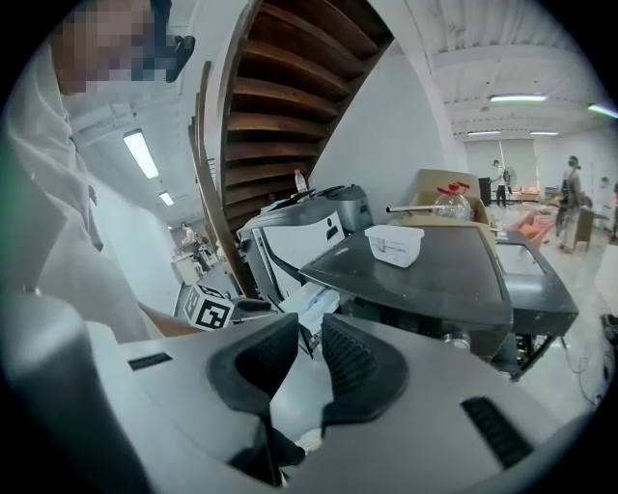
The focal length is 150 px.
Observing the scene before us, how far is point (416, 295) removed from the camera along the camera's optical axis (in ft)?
0.85

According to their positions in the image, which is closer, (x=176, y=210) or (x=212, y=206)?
(x=212, y=206)

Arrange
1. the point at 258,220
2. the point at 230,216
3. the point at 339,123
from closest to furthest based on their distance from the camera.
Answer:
1. the point at 258,220
2. the point at 339,123
3. the point at 230,216

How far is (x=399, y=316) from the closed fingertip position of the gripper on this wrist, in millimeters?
262

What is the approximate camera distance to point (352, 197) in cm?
127.1

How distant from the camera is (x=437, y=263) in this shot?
12.77 inches

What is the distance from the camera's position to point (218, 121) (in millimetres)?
761

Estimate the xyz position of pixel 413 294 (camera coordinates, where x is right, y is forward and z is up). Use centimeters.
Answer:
(22.5, 26.6, -10.8)

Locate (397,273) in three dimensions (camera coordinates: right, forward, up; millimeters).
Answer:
(236, 354, -78)

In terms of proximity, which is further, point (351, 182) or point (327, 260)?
point (351, 182)

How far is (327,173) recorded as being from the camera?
1760mm

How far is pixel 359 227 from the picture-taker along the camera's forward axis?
4.323 feet

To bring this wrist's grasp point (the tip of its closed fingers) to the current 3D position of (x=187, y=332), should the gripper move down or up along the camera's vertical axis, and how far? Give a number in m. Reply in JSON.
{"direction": "down", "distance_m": 0.105}

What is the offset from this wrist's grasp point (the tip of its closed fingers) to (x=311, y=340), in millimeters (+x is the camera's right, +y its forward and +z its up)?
(12, 226, -191)

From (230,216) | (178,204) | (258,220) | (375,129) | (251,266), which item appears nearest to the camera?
(258,220)

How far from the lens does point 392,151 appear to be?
120.3 cm

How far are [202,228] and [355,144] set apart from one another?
4.03 m

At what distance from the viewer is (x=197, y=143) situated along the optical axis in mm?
1115

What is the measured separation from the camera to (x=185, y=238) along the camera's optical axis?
3.16 metres

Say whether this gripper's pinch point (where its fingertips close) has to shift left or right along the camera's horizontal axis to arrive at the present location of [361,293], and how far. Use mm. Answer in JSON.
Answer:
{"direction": "right", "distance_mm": 131}

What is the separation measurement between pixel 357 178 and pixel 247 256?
4.685 ft

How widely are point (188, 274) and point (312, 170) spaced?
3.90 m

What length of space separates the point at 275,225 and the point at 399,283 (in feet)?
2.06

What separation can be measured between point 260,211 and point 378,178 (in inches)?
62.49

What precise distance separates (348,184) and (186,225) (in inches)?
156.38

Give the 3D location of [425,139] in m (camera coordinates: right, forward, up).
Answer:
(1.080, 0.961, 0.986)

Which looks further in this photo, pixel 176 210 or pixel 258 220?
pixel 176 210
